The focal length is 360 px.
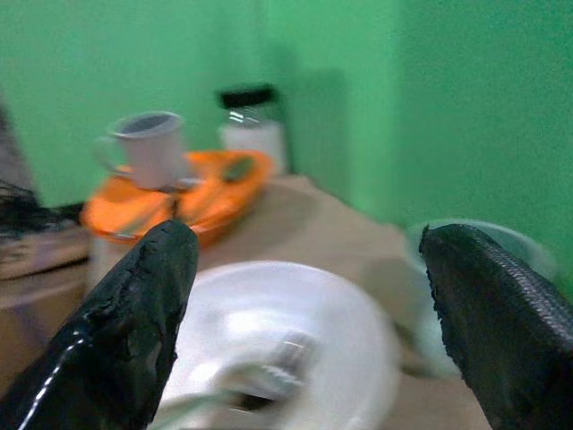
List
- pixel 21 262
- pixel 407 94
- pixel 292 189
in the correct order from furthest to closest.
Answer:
pixel 21 262, pixel 292 189, pixel 407 94

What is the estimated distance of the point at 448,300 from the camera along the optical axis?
0.087 metres

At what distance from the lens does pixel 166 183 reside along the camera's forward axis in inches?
17.39

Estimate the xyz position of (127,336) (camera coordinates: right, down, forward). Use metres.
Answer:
(-0.027, 0.021, 0.063)

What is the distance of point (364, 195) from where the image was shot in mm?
423

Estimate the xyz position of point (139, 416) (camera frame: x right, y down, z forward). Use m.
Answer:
(-0.027, 0.037, 0.067)

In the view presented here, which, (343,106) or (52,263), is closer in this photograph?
(343,106)

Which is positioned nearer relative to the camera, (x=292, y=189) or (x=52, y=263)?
(x=292, y=189)

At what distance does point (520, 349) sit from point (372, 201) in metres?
0.355

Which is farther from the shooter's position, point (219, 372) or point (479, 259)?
point (219, 372)

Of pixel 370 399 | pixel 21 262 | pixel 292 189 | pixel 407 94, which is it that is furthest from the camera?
pixel 21 262

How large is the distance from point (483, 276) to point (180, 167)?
0.416 metres

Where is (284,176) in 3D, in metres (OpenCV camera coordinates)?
(-0.003, -0.056, 0.579)

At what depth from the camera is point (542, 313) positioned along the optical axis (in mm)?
62

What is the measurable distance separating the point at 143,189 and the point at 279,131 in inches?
8.76

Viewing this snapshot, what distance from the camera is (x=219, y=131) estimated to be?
0.629 metres

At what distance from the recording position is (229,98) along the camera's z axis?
537 mm

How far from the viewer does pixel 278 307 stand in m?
0.256

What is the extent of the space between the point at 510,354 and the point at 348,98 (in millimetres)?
374

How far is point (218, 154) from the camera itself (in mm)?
493

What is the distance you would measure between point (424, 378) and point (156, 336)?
0.686ft

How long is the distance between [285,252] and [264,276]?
0.408 feet

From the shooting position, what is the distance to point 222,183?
0.431 metres
